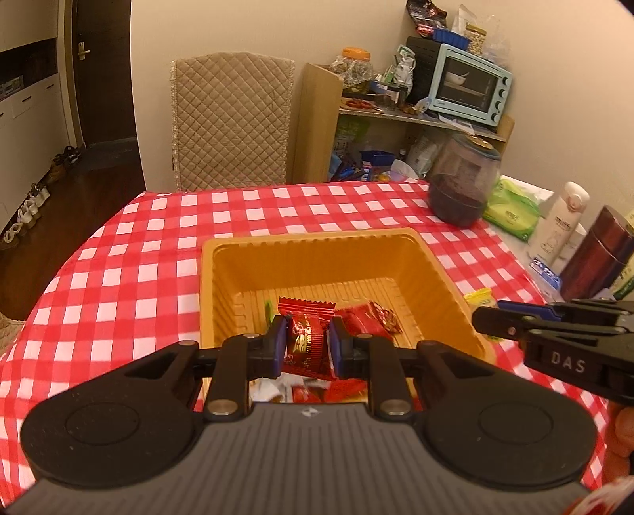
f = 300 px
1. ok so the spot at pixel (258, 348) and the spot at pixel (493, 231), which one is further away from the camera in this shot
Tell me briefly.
Looks like the spot at pixel (493, 231).
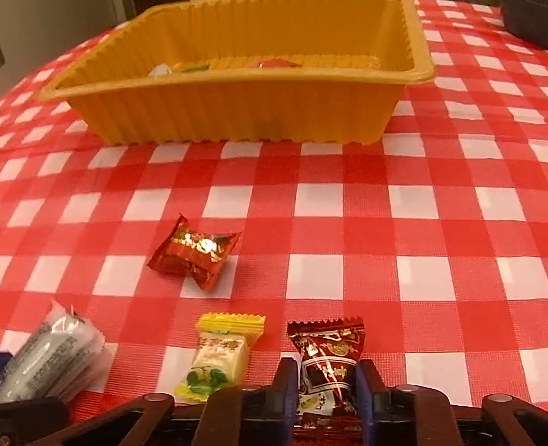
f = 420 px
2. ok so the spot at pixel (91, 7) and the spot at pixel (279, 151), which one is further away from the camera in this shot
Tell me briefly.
Looks like the spot at pixel (91, 7).
